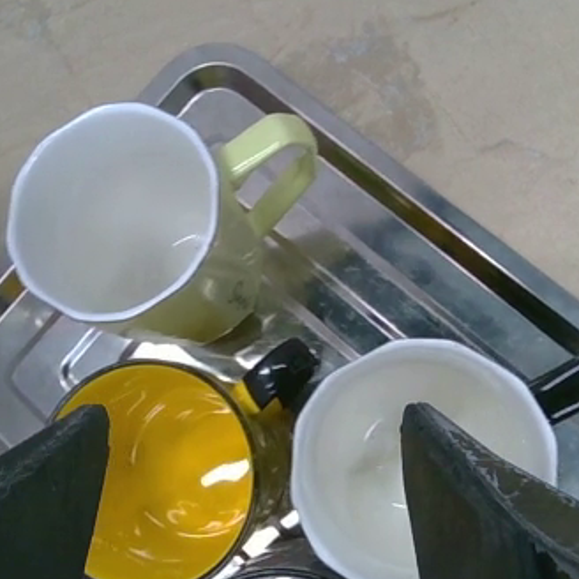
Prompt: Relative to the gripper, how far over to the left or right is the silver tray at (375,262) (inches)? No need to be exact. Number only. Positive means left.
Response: -2

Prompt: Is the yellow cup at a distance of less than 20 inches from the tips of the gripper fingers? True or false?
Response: true

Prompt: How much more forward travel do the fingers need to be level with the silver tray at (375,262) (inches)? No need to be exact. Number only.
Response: 7

